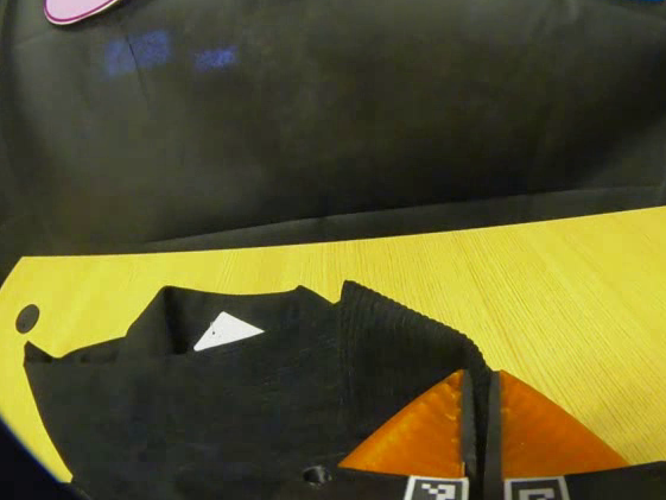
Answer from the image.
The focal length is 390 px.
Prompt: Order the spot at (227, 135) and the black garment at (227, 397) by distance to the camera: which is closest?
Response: The black garment at (227, 397)

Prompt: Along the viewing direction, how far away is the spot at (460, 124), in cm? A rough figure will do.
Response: 40 centimetres

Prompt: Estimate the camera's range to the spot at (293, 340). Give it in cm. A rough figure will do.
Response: 29 centimetres

